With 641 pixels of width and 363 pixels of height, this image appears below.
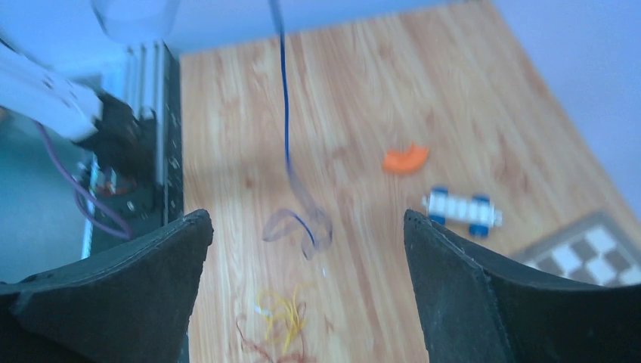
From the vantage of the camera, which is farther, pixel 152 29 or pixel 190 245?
pixel 152 29

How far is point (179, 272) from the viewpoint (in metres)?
0.12

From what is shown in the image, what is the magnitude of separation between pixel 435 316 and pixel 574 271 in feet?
1.57

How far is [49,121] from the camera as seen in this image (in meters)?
0.41

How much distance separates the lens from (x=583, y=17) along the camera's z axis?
0.52m

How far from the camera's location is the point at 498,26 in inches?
27.16

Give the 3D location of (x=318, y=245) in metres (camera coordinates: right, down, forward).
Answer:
(0.002, 0.103, 0.512)

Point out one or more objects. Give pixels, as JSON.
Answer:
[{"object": "blue cable", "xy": [286, 113]}]

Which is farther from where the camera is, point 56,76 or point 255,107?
point 255,107

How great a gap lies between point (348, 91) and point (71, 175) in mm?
538

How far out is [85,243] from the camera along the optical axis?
1.737 feet

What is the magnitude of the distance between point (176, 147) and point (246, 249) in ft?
0.83

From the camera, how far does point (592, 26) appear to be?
20.09 inches

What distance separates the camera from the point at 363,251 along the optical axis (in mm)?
504

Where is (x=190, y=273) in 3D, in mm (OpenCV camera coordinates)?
(-49, 36, 125)

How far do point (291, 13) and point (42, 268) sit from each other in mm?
673

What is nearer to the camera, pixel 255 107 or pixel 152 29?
pixel 255 107

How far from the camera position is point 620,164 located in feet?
1.66
